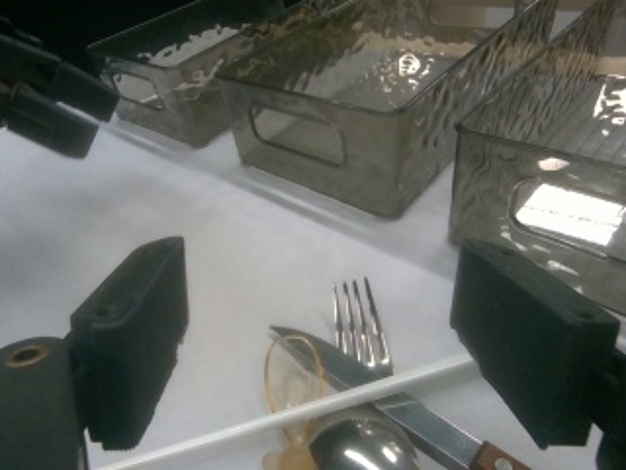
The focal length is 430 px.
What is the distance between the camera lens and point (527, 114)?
0.925 feet

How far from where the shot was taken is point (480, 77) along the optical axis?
0.975ft

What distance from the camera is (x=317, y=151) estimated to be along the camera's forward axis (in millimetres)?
308

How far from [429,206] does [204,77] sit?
0.709ft

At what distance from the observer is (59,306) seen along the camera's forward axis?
10.08 inches

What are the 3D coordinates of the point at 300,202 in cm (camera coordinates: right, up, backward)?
(-1.0, 2.3, -30.5)

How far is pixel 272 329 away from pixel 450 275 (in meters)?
0.10

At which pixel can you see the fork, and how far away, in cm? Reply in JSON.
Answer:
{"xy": [357, 320], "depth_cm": 22.6}

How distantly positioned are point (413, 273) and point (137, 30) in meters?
0.40

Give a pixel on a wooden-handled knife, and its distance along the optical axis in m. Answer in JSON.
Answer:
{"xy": [357, 378], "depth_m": 0.195}

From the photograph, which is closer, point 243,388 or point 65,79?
point 243,388

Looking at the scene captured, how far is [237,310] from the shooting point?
0.785 ft

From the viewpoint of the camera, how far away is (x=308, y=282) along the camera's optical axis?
9.78 inches

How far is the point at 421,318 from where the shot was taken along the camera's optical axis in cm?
22.2

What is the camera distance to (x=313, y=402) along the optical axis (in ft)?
0.61

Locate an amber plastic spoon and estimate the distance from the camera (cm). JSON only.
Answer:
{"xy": [288, 378], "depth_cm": 20.5}

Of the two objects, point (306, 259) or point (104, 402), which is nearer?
point (104, 402)

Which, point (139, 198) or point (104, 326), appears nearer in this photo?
point (104, 326)

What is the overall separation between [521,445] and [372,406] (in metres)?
0.06

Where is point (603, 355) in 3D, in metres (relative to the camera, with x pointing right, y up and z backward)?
(0.047, -0.020, -0.072)
